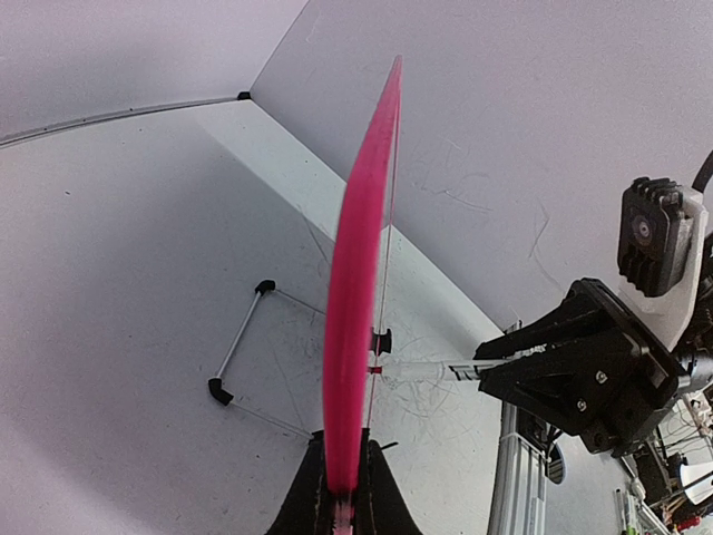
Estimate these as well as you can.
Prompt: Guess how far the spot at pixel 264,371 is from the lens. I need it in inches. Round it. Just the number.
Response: 14

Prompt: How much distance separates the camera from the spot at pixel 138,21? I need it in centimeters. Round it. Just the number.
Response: 37

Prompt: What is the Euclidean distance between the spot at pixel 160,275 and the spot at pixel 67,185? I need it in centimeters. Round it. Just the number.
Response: 15

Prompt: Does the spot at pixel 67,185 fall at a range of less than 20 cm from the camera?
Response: no

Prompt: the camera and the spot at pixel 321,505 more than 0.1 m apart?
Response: no

